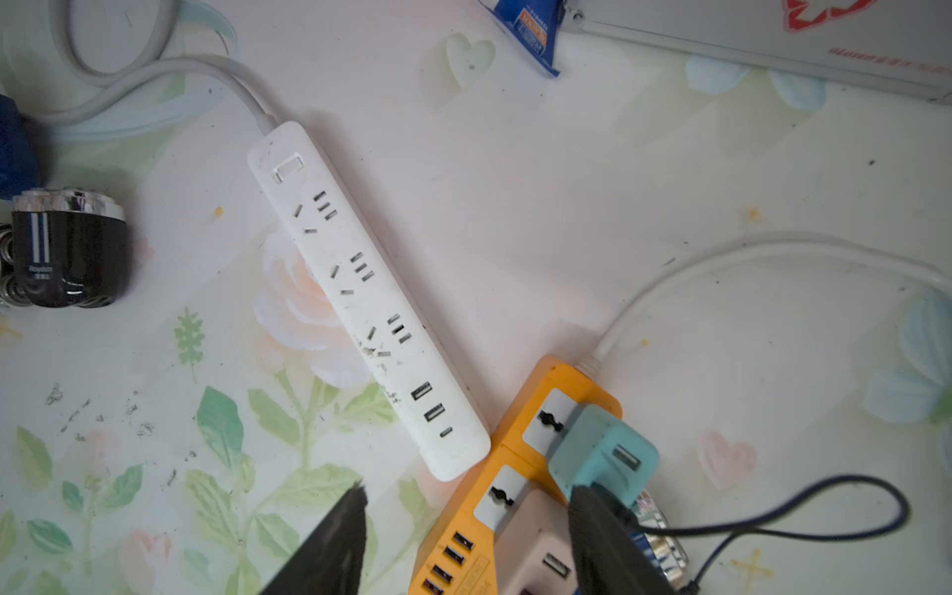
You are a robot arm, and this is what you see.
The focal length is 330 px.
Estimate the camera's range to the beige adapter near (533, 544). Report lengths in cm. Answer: It's roughly 14.8cm from the lens.
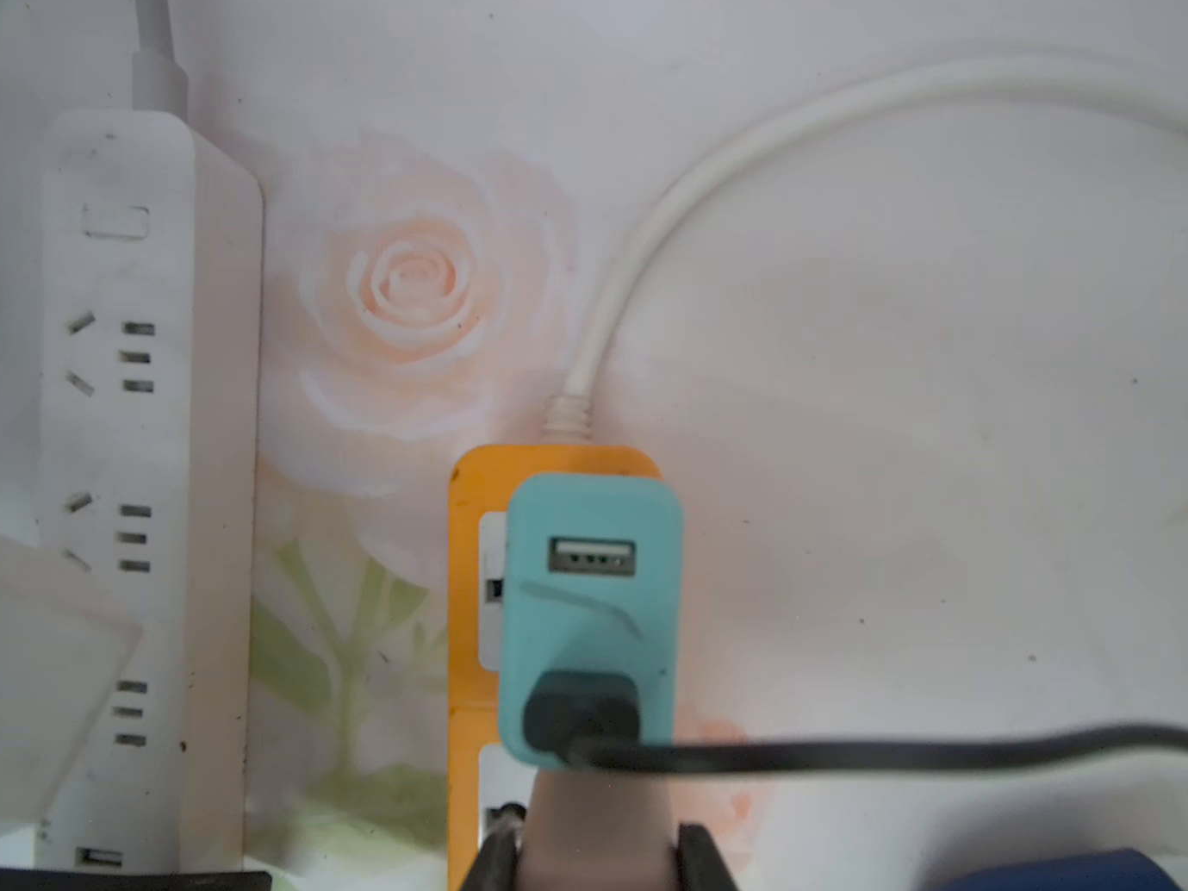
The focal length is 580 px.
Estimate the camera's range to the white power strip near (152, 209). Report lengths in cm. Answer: It's roughly 14.1cm from the lens.
